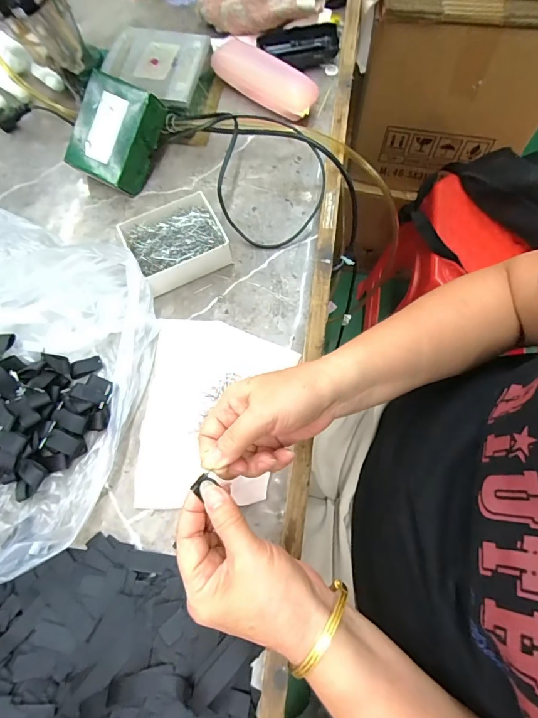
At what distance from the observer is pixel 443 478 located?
280 millimetres

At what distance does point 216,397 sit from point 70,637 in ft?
0.73

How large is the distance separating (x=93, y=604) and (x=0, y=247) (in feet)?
1.20

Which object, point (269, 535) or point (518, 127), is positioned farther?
point (518, 127)

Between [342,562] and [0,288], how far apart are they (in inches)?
17.42

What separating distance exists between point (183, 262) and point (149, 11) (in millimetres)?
476

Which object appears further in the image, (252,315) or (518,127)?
(518,127)

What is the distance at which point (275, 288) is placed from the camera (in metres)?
0.43

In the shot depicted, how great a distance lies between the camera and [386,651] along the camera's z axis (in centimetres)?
24.8

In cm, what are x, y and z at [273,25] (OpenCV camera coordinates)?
(0.6, -45.6, 52.0)

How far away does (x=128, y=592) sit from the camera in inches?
12.55

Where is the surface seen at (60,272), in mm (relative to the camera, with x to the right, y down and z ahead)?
(-221, -92, 403)

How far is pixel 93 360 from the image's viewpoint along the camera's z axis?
1.298ft

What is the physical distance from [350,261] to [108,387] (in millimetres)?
353

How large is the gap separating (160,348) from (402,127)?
62.6 centimetres

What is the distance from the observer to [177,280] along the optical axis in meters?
0.41

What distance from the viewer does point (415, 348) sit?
1.011ft

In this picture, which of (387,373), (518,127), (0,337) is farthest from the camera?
(518,127)

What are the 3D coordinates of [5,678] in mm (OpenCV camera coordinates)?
(-194, 235, 280)

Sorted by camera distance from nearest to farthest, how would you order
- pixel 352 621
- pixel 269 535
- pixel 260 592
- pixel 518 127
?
pixel 260 592 < pixel 352 621 < pixel 269 535 < pixel 518 127

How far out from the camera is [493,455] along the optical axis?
0.24m

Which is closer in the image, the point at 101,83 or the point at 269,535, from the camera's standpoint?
the point at 269,535

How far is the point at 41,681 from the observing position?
0.928 ft
